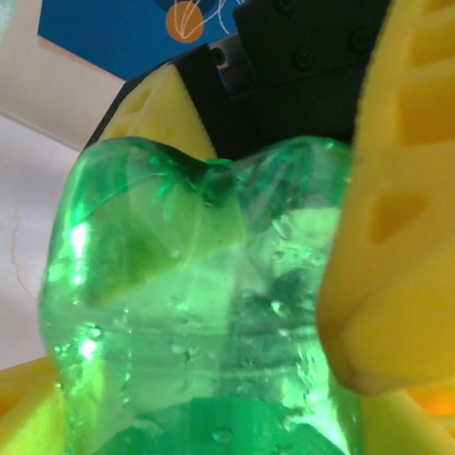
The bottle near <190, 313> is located 0.034 meters from the end effector's fingertips.
